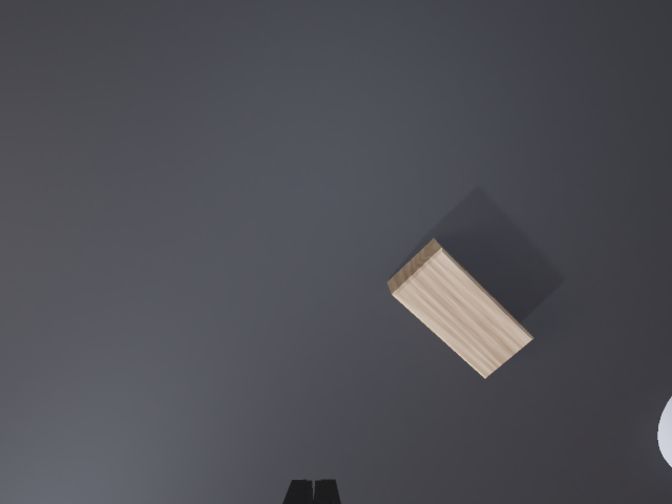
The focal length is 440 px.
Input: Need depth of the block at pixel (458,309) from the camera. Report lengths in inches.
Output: 7.8 inches.
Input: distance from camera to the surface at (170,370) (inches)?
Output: 8.7 inches.
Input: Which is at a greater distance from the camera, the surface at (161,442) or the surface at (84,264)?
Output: The surface at (161,442).
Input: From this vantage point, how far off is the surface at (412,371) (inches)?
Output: 8.9 inches.
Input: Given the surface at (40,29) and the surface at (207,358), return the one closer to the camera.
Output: The surface at (40,29).
